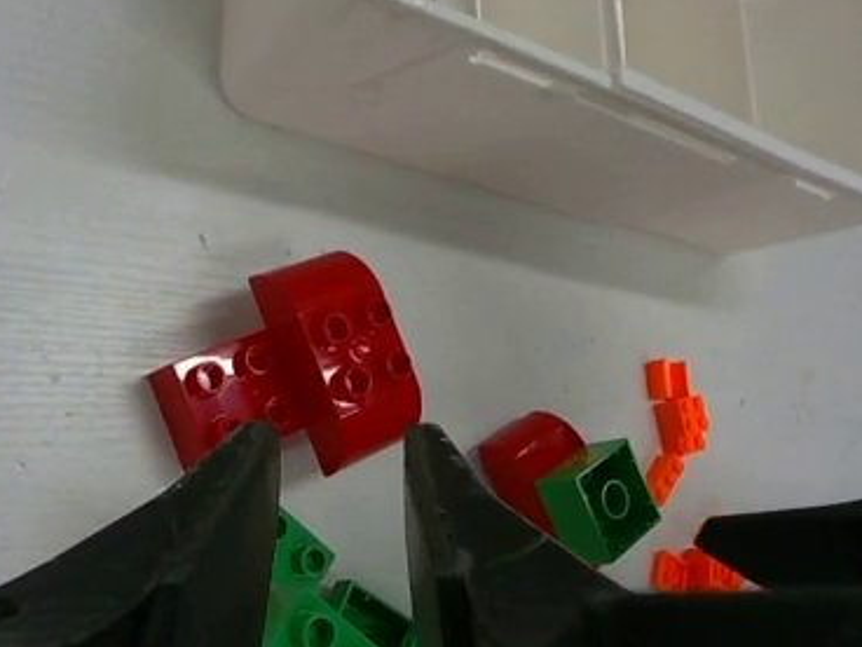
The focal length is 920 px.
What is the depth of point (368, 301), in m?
0.266
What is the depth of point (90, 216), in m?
0.266
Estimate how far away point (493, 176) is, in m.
0.341
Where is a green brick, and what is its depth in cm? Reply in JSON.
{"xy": [596, 493], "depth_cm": 30.4}
